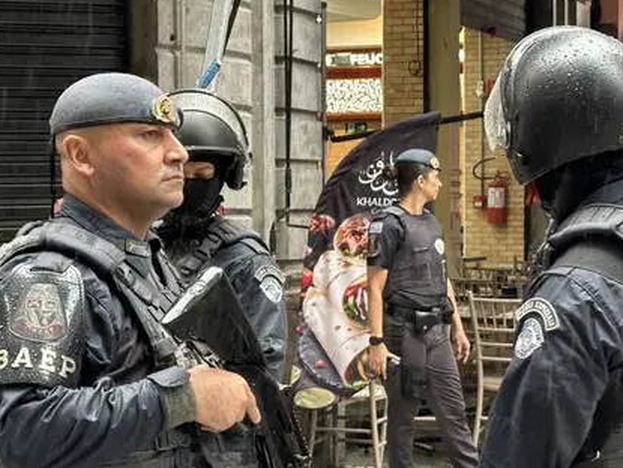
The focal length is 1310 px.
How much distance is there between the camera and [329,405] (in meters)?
8.25

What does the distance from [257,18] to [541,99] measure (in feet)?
20.6

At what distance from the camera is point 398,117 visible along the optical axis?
13.4 metres

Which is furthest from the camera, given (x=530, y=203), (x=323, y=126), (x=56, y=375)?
(x=323, y=126)

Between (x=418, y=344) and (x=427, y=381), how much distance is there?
0.23m

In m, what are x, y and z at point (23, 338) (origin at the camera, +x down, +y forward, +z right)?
(0.22, 2.73, -0.60)

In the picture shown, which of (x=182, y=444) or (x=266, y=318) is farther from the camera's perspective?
(x=266, y=318)

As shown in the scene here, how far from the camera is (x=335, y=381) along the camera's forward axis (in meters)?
8.10

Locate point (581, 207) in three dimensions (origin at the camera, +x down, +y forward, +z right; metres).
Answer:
(-0.06, 2.99, 0.62)

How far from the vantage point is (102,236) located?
9.96 ft

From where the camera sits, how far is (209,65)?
640 cm

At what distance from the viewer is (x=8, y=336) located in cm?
273

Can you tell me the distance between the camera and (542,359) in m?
2.72

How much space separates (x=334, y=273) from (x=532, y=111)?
518cm

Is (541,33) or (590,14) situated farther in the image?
(590,14)

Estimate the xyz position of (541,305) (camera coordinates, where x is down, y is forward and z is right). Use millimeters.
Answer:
(152, 2776, 490)

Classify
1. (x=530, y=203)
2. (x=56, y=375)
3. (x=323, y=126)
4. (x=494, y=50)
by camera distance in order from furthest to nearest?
(x=494, y=50) > (x=323, y=126) > (x=530, y=203) > (x=56, y=375)

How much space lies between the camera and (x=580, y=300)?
9.00ft

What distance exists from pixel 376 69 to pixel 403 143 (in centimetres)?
726

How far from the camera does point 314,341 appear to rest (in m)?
8.12

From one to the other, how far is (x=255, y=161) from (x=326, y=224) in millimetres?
1056

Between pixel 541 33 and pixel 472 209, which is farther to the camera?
pixel 472 209

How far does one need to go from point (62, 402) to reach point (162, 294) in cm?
46
